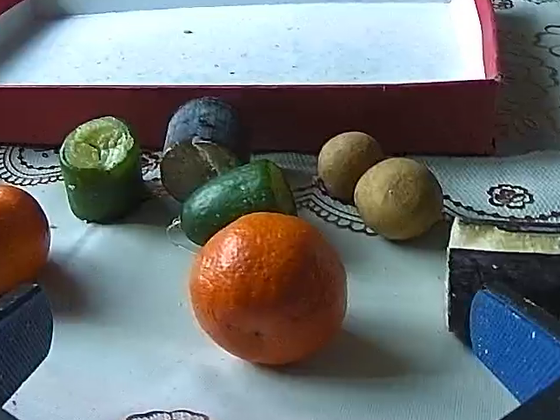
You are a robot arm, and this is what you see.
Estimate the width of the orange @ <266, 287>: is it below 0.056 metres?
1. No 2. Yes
2.
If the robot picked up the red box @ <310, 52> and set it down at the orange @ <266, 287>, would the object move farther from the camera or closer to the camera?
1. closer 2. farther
1.
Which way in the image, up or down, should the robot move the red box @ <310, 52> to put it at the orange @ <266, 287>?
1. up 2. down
2.
